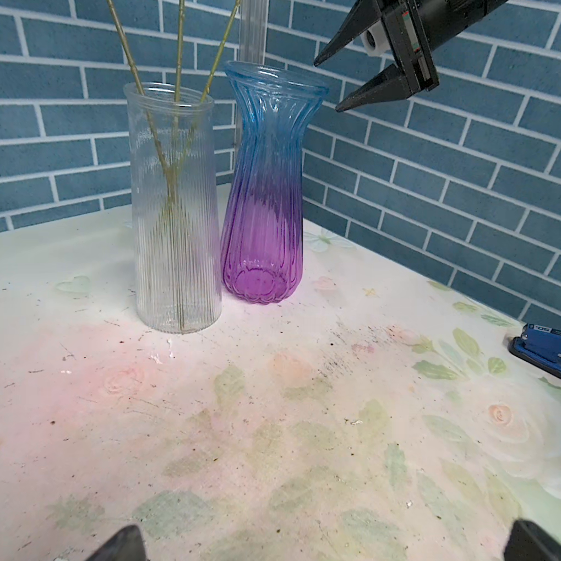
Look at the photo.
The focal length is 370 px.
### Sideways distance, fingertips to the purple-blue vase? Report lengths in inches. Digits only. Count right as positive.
-1.8

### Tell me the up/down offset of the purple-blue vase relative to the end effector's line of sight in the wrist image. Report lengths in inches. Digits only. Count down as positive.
-4.1

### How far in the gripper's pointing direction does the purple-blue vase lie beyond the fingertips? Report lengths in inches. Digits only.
13.2

